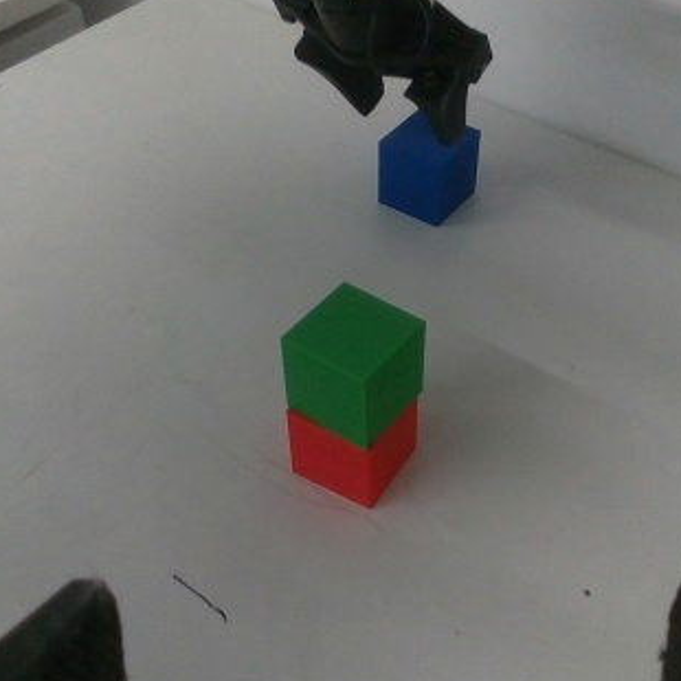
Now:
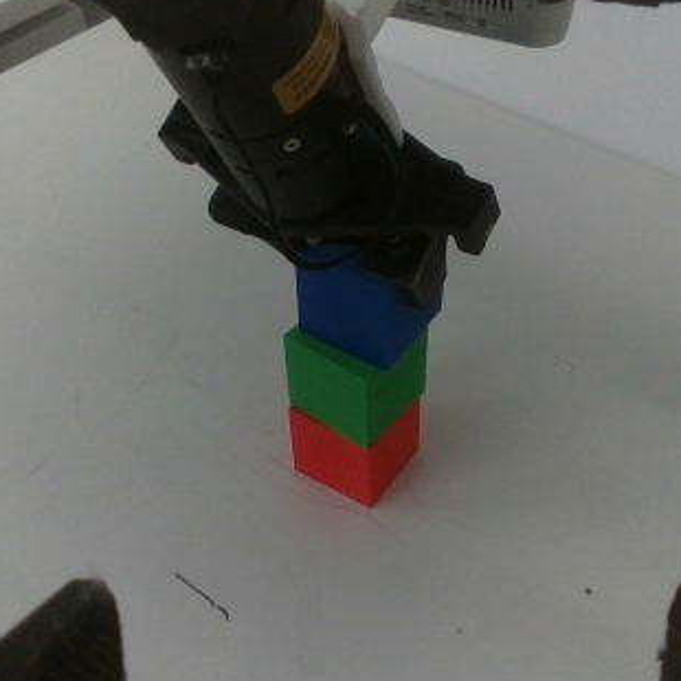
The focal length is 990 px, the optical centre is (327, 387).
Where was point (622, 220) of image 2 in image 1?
[622, 220]
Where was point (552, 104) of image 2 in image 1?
[552, 103]
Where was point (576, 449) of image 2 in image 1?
[575, 449]
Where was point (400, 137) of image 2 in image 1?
moved
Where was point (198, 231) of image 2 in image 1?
[196, 231]
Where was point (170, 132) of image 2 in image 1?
moved
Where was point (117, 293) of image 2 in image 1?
[115, 293]
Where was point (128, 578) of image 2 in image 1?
[125, 580]
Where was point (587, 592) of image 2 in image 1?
[586, 593]
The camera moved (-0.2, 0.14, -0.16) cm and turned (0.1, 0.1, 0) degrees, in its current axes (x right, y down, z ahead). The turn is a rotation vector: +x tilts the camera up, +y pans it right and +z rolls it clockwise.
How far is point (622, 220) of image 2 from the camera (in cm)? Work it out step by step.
Same point in image 1: (622, 220)
Lens distortion: small
With the camera's turn undone = (622, 220) rotated by (-0.1, -0.1, 0) degrees = (620, 222)
Shift in x = 620 − 622 = -2 px, too small to triangulate
Estimated depth ≈ 68.5 cm
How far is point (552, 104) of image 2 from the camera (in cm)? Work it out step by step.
Same point in image 1: (552, 103)
Lens distortion: small
With the camera's turn undone = (552, 103) rotated by (-0.1, -0.1, 0) degrees = (550, 105)
Shift in x = 550 − 552 = -2 px, too small to triangulate
Estimated depth ≈ 76.2 cm
